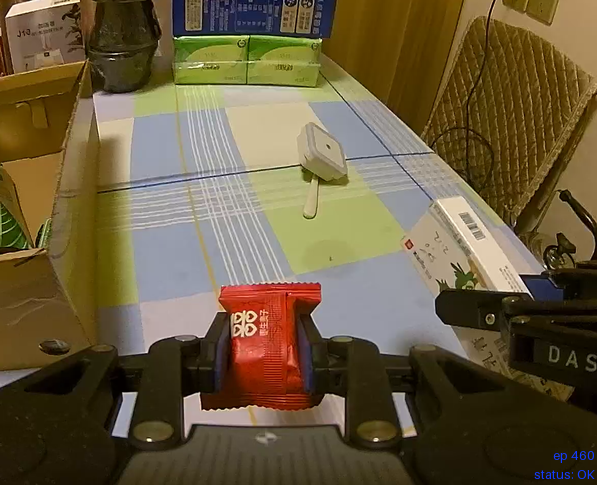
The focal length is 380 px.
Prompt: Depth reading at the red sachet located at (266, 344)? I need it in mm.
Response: 135 millimeters

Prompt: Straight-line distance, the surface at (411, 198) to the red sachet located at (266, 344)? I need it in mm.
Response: 392 millimeters

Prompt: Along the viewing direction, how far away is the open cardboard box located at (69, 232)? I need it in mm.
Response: 234 millimeters

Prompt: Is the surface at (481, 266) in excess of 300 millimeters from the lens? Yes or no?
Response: no

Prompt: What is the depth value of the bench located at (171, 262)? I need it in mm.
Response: 352 millimeters

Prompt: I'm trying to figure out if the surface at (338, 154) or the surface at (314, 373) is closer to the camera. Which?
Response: the surface at (314, 373)

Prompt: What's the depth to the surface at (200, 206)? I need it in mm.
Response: 415 millimeters

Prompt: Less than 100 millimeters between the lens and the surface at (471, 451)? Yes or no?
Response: yes

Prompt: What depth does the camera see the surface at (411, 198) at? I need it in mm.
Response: 481 millimeters

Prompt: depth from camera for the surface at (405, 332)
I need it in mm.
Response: 331 millimeters

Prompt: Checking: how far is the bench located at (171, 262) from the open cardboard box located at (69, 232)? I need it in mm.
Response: 127 millimeters

